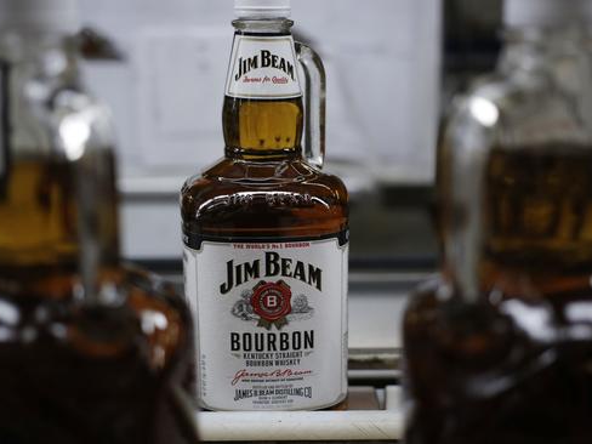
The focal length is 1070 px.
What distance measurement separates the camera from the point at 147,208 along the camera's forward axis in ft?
7.03

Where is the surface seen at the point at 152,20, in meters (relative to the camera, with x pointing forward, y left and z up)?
(2.29, 0.31, 0.43)

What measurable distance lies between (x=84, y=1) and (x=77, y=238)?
195cm

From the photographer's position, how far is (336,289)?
2.15ft

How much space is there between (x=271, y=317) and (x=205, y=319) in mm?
41

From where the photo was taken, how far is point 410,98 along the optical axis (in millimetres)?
2342

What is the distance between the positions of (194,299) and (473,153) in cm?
29

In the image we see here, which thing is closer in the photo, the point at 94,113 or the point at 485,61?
the point at 94,113

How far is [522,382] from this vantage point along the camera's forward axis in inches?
15.5

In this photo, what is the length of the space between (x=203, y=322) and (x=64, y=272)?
241 mm

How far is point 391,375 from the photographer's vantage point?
74cm

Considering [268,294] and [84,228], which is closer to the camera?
[84,228]

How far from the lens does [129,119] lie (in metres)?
2.31

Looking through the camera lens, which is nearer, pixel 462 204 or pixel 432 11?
pixel 462 204

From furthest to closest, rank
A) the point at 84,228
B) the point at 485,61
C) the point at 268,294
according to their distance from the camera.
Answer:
the point at 485,61 > the point at 268,294 > the point at 84,228

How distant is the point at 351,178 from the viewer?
2.18 meters

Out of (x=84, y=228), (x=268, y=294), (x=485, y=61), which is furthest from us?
(x=485, y=61)

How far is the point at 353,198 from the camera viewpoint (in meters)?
2.13

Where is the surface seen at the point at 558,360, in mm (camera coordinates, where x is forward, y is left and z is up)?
(396, -97, -51)

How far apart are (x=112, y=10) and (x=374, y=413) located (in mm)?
1839

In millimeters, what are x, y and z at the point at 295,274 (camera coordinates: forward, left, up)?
(638, 0, -31)

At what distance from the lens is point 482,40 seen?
2.03 m

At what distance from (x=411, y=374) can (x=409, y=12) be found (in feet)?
6.51
